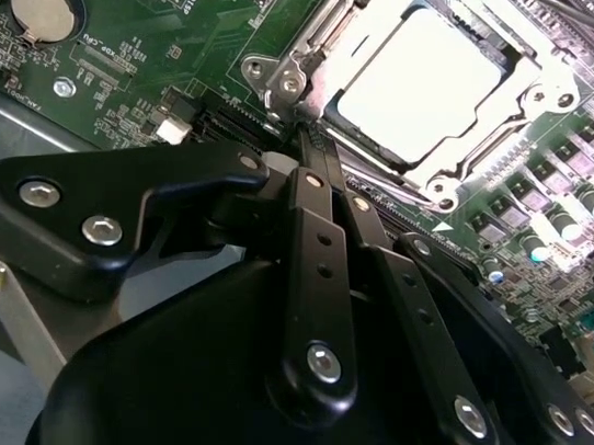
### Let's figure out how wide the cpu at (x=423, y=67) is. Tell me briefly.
4.4 cm wide.

